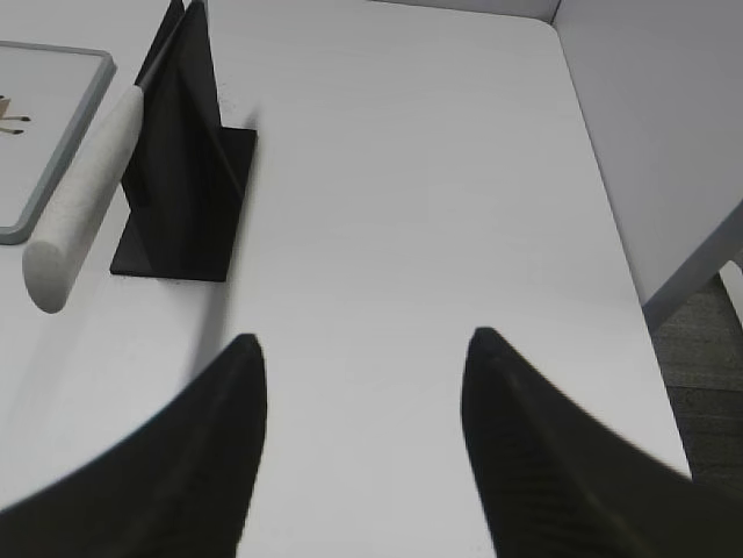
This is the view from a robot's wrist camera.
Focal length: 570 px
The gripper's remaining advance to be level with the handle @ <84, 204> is 14 centimetres.
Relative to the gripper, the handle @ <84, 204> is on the left.
